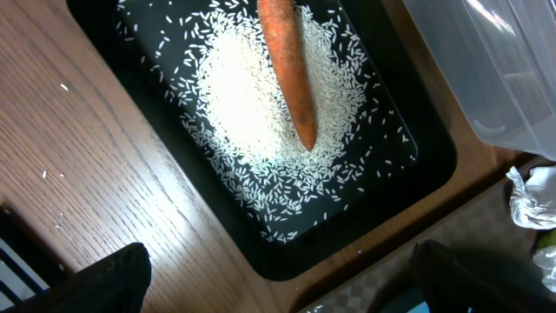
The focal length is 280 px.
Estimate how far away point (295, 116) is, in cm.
23.0
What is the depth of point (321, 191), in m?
0.26
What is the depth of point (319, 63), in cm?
23.7
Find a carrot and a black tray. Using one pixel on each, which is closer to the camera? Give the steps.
Carrot: at (276, 14), depth ≈ 20.4 cm
Black tray: at (281, 260), depth ≈ 25.3 cm
Comparison: 20.4 < 25.3
Answer: carrot
